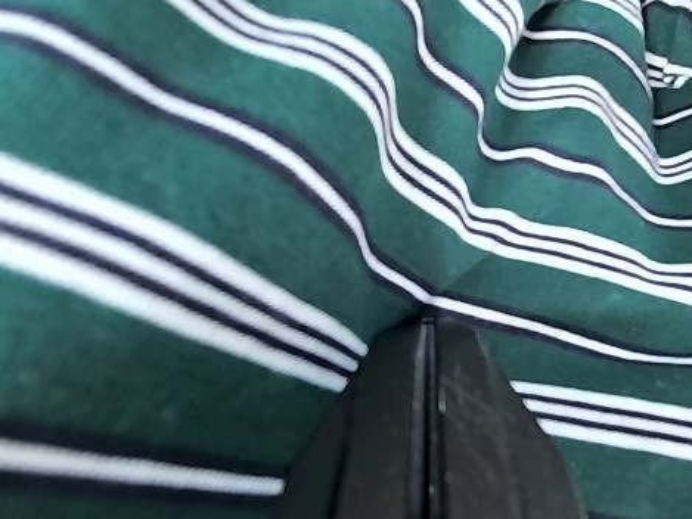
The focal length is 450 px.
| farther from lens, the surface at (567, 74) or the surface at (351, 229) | The surface at (567, 74). |
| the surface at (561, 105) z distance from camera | 119 millimeters. |
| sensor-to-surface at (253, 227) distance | 76 millimeters. |
